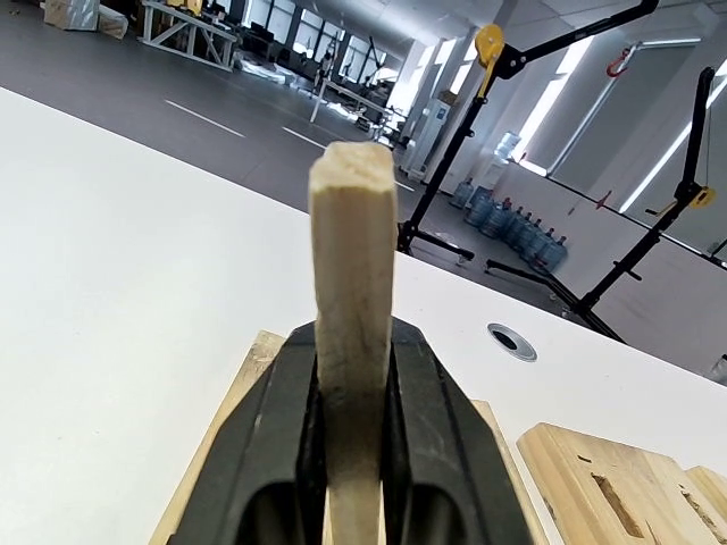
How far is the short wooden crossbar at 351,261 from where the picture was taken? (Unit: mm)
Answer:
57
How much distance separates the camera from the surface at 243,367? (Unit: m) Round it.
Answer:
0.18
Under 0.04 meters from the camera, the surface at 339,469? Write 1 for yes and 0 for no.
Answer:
0
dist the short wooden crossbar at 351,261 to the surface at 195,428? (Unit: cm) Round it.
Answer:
14
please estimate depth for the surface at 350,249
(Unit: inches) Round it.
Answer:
2
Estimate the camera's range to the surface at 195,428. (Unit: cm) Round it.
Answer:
16
